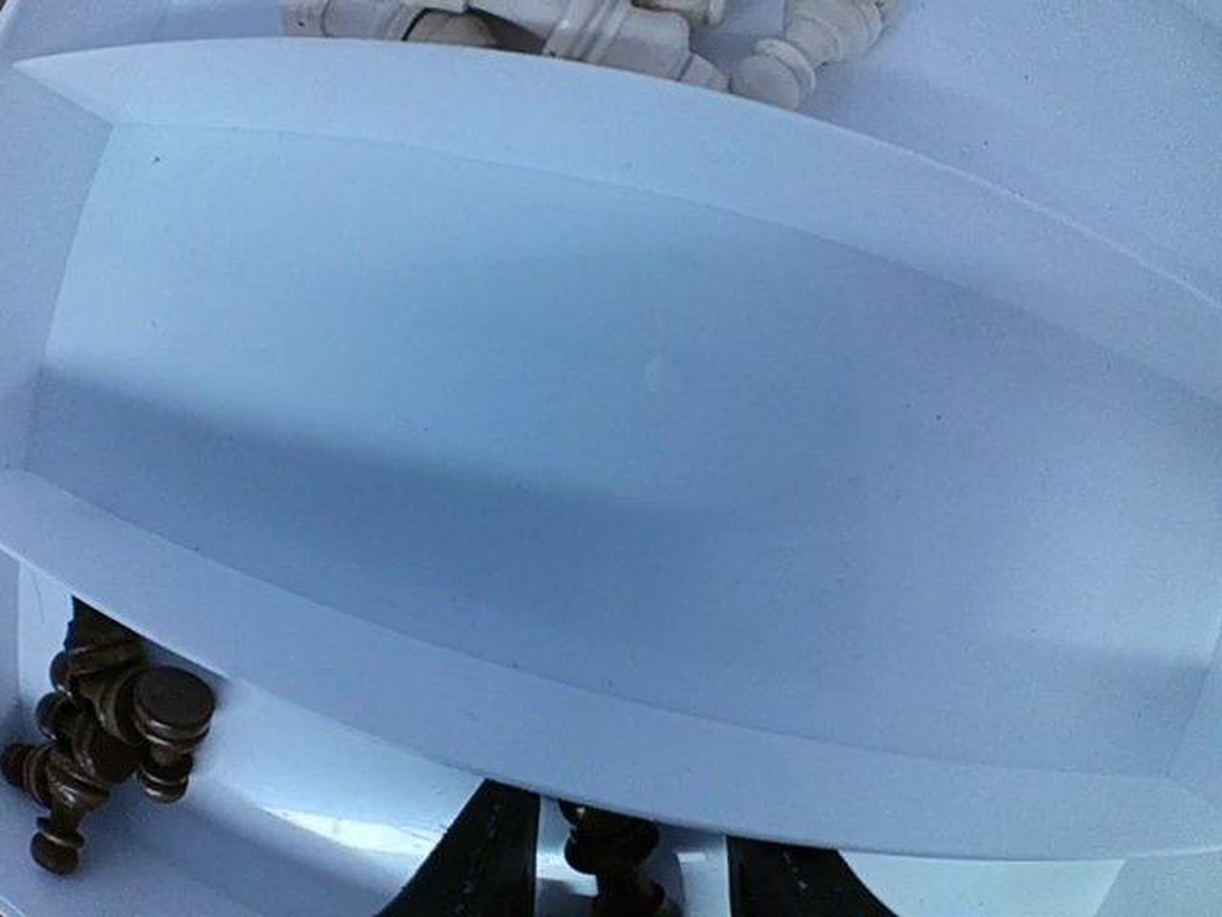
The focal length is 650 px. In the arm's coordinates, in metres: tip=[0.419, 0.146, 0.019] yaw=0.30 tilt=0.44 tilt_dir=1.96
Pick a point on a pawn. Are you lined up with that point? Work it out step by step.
Pawn: at (176, 705)
Where the gripper would land: (631, 800)
Offset right in the image ~ -0.079 m
Offset up in the image ~ 0.012 m
Image right, in the arm's axes = (cos(yaw), sin(yaw)) = (cos(0.30), sin(0.30)) = (0.955, 0.296)
Image up, in the arm's axes = (-sin(yaw), cos(yaw)) = (-0.296, 0.955)
Move = offset right * image right + offset up * image up = -0.079 * (0.955, 0.296) + 0.012 * (-0.296, 0.955) = (-0.079, -0.012) m
Goal = tip + move = (0.419, 0.146) + (-0.079, -0.012) = (0.340, 0.134) m
Distance to move = sqrt((-0.079)**2 + (-0.012)**2) = 0.080 m
Lined up (within 0.02 m)? 0.080 >= 0.02, so no
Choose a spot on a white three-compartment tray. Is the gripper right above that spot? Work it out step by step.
White three-compartment tray: at (625, 459)
Where the gripper would land: (631, 800)
Offset right in the image ~ 0.000 m
Offset up in the image ~ 0.053 m
Image right, in the arm's axes = (cos(yaw), sin(yaw)) = (cos(0.30), sin(0.30)) = (0.955, 0.296)
Image up, in the arm's axes = (-sin(yaw), cos(yaw)) = (-0.296, 0.955)
Move = offset right * image right + offset up * image up = 0.000 * (0.955, 0.296) + 0.053 * (-0.296, 0.955) = (-0.016, 0.051) m
Goal = tip + move = (0.419, 0.146) + (-0.016, 0.051) = (0.403, 0.197) m
Distance to move = sqrt((-0.016)**2 + 0.051**2) = 0.053 m
Lined up (within 0.02 m)? 0.053 >= 0.02, so no
